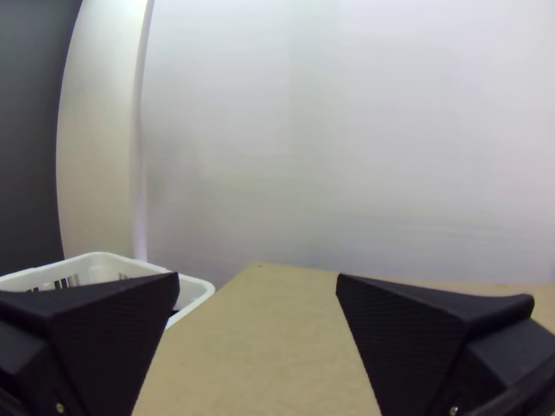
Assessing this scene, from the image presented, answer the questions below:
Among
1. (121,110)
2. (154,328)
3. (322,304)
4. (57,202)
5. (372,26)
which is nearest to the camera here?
(154,328)

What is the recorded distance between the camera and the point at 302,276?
0.53 m

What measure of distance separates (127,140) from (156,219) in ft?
0.88

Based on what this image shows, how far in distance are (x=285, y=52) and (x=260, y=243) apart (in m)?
0.48

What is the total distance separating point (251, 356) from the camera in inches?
11.05

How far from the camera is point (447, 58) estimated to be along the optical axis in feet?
1.51

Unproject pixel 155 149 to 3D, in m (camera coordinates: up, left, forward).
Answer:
(0.173, 0.355, 0.707)

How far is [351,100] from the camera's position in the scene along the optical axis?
0.55 metres

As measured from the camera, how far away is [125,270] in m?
0.57

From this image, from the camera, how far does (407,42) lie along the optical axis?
1.594ft

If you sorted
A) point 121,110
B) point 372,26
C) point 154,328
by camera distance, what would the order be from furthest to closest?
1. point 121,110
2. point 372,26
3. point 154,328

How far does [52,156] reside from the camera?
834 mm

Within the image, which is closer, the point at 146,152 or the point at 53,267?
the point at 53,267

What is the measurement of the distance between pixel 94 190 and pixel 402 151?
0.97 meters

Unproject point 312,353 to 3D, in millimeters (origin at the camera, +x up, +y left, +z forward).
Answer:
(-178, -46, 289)

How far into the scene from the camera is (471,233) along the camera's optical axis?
1.686 feet

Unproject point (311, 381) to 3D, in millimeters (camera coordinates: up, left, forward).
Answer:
(-185, -39, 239)

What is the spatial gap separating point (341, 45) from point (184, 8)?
1.641 ft

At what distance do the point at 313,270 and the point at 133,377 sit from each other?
1.734 feet

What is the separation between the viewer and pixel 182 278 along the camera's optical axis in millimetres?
514

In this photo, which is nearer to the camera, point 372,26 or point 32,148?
point 372,26

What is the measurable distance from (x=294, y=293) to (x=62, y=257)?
112.8 cm
